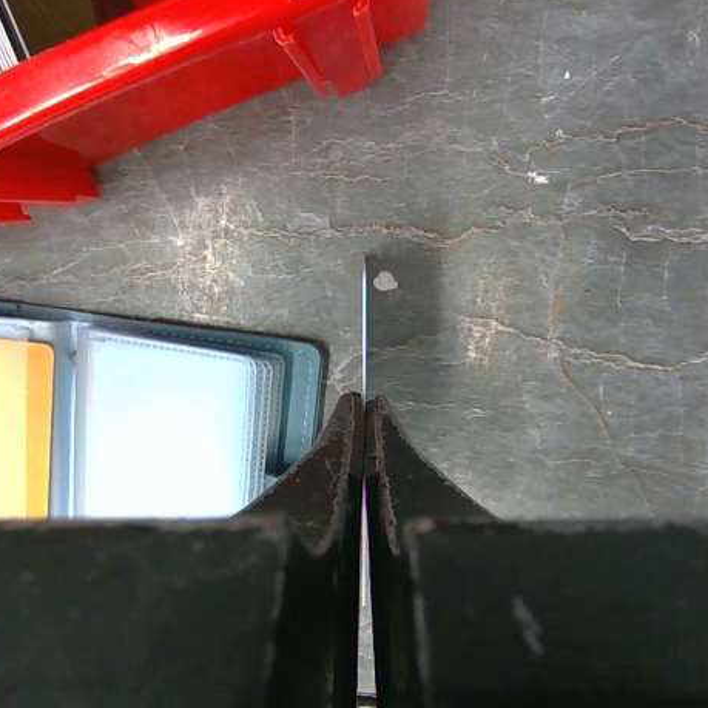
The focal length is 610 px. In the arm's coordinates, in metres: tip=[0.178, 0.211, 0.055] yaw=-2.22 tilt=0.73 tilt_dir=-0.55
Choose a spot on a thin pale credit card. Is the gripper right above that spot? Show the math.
Thin pale credit card: at (364, 330)
Spot straight below the gripper: (376, 372)
Error right in the image ~ -0.003 m
Error up in the image ~ 0.013 m
Image right, in the arm's axes = (cos(yaw), sin(yaw)) = (cos(-2.22), sin(-2.22)) = (-0.605, -0.797)
Image up, in the arm's axes = (-sin(yaw), cos(yaw)) = (0.797, -0.605)
Move = error right * image right + error up * image up = -0.003 * (-0.605, -0.797) + 0.013 * (0.797, -0.605) = (0.012, -0.005) m
Target = tip + move = (0.178, 0.211) + (0.012, -0.005) = (0.190, 0.206) m
Distance to move = sqrt(0.012**2 + (-0.005)**2) = 0.013 m
Lined up (within 0.02 m)? 0.013 < 0.02, so yes
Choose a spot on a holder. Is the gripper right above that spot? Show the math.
Holder: at (175, 423)
Spot straight below the gripper: (376, 372)
Error right in the image ~ -0.060 m
Error up in the image ~ -0.013 m
Image right, in the arm's axes = (cos(yaw), sin(yaw)) = (cos(-2.22), sin(-2.22)) = (-0.605, -0.797)
Image up, in the arm's axes = (-sin(yaw), cos(yaw)) = (0.797, -0.605)
Move = error right * image right + error up * image up = -0.060 * (-0.605, -0.797) + (-0.013) * (0.797, -0.605) = (0.026, 0.056) m
Target = tip + move = (0.178, 0.211) + (0.026, 0.056) = (0.204, 0.267) m
Distance to move = sqrt(0.026**2 + 0.056**2) = 0.062 m
Lined up (within 0.02 m)? 0.062 >= 0.02, so no
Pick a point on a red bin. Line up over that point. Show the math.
Red bin: at (190, 60)
Spot straight below the gripper: (376, 372)
Error right in the image ~ -0.028 m
Error up in the image ~ 0.073 m
Image right, in the arm's axes = (cos(yaw), sin(yaw)) = (cos(-2.22), sin(-2.22)) = (-0.605, -0.797)
Image up, in the arm's axes = (-sin(yaw), cos(yaw)) = (0.797, -0.605)
Move = error right * image right + error up * image up = -0.028 * (-0.605, -0.797) + 0.073 * (0.797, -0.605) = (0.075, -0.022) m
Target = tip + move = (0.178, 0.211) + (0.075, -0.022) = (0.253, 0.189) m
Distance to move = sqrt(0.075**2 + (-0.022)**2) = 0.078 m
Lined up to begin with (within 0.02 m)? 0.078 >= 0.02, so no
